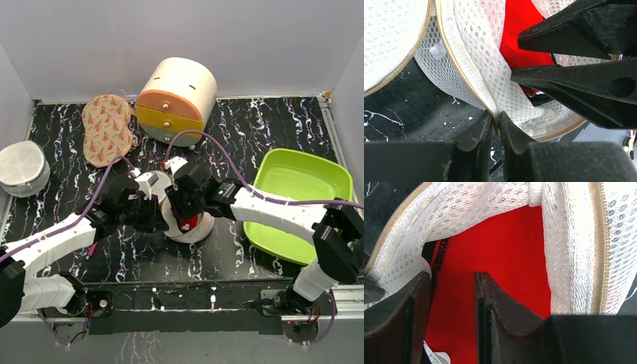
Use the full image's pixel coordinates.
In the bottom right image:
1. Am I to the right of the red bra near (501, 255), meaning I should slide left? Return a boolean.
False
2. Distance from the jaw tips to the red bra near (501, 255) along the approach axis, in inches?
Roughly 0.4in
